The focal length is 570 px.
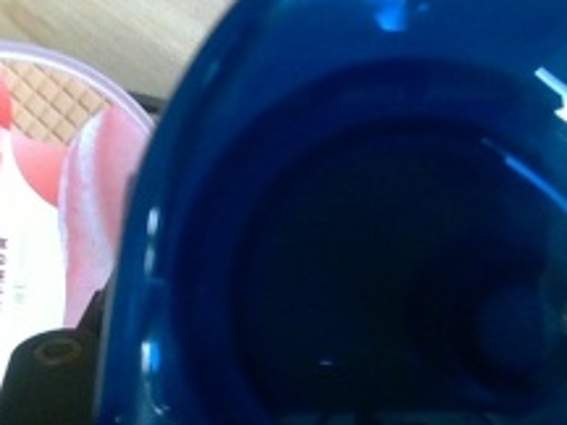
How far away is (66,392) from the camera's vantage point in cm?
6.5

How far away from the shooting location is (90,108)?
12.6 centimetres

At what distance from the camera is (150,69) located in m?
0.20

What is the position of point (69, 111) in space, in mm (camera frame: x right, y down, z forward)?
(-48, -23, 126)

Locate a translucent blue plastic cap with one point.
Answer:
(423, 263)

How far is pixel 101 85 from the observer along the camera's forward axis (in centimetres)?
12.7

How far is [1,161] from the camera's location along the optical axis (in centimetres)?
12.3

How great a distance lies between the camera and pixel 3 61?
0.13m

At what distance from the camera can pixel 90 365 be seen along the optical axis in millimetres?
72

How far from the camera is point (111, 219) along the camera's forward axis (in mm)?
124

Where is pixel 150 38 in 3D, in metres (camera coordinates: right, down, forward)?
(-0.048, -0.063, 0.204)

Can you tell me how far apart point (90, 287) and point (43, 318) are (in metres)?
0.01
